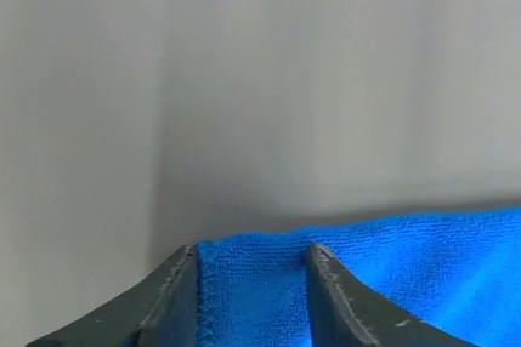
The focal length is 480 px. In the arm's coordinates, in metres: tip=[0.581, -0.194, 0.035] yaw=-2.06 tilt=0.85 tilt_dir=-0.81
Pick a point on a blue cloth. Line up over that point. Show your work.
Blue cloth: pixel (510, 279)
Spot straight below the gripper: (248, 254)
Offset right in the picture ~ 0.111 m
Offset up in the picture ~ -0.019 m
Picture right, in the arm's axes = (cos(yaw), sin(yaw)) = (cos(-2.06), sin(-2.06)) = (-0.470, -0.883)
Picture up, in the arm's axes = (-sin(yaw), cos(yaw)) = (0.883, -0.470)
Move = offset right * picture right + offset up * picture up = 0.111 * (-0.470, -0.883) + (-0.019) * (0.883, -0.470) = (-0.069, -0.089) m
Target = tip + move = (0.581, -0.194) + (-0.069, -0.089) = (0.512, -0.283) m
Distance to move = sqrt((-0.069)**2 + (-0.089)**2) = 0.113 m
Lined up before the move (within 0.02 m)? 0.113 >= 0.02, so no
